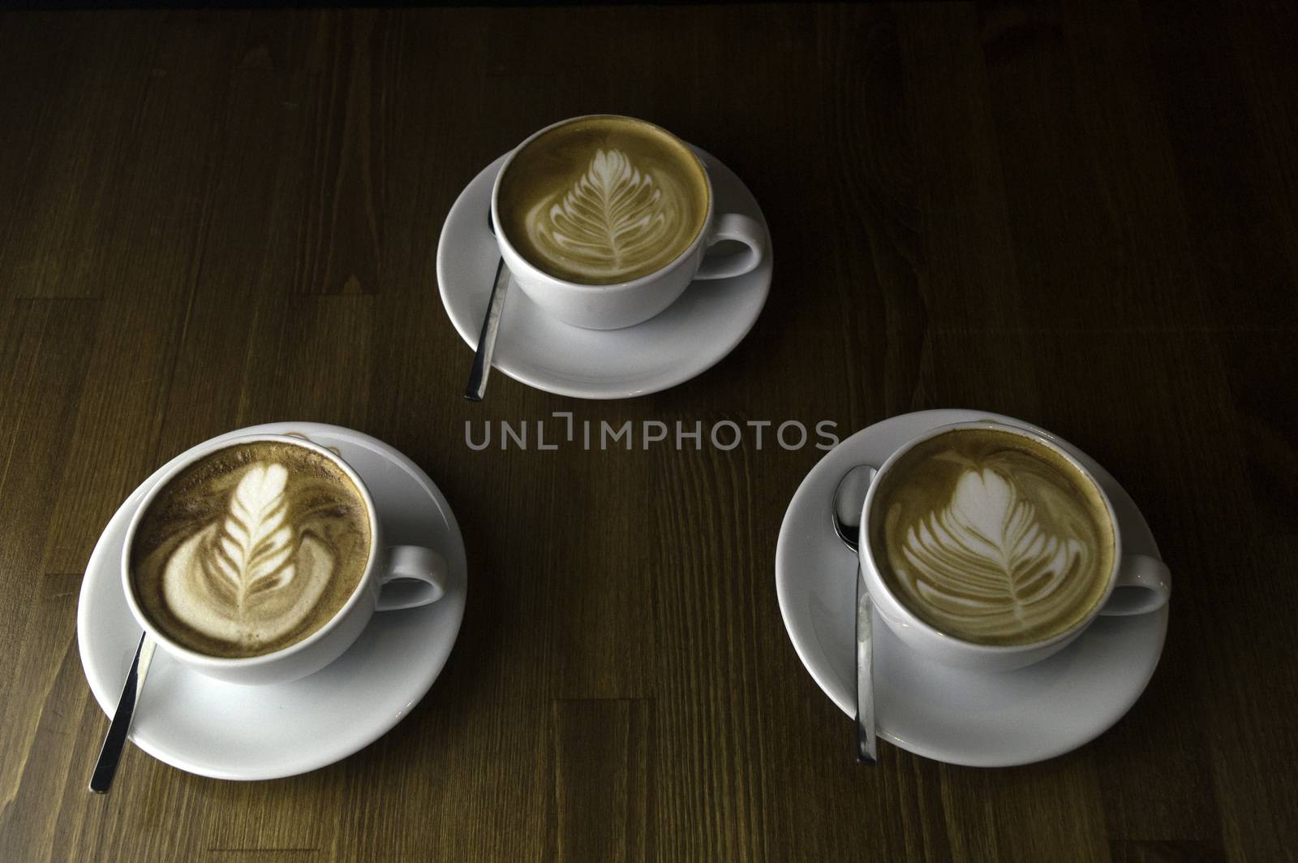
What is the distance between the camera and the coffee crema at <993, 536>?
57.9 centimetres.
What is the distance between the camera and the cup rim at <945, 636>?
55.1 centimetres.
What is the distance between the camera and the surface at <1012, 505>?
58.6 centimetres.
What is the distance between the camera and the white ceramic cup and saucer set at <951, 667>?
58.2 centimetres.
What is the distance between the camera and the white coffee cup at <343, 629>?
56.2 centimetres.
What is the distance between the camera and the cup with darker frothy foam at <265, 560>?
57.8 centimetres.
